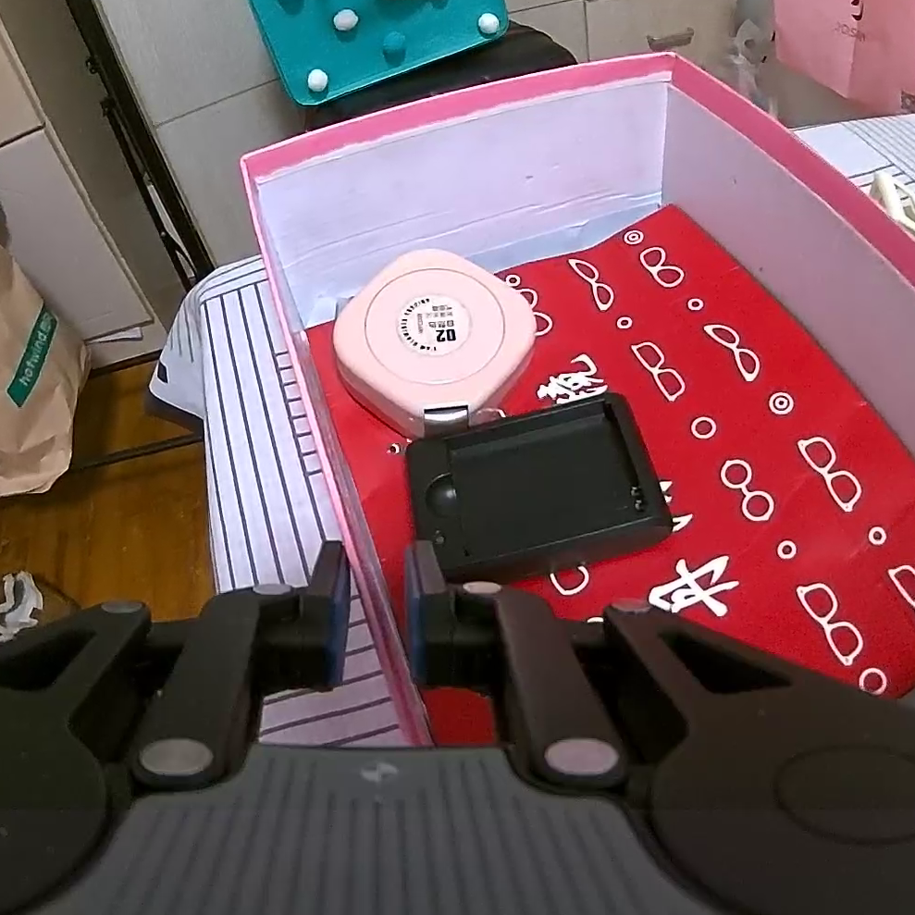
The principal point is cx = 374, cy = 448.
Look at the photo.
Output the position of the black battery pack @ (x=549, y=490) relative to the camera: x, y, z in mm, axes x forward, y left, z up. 252, -63, -34
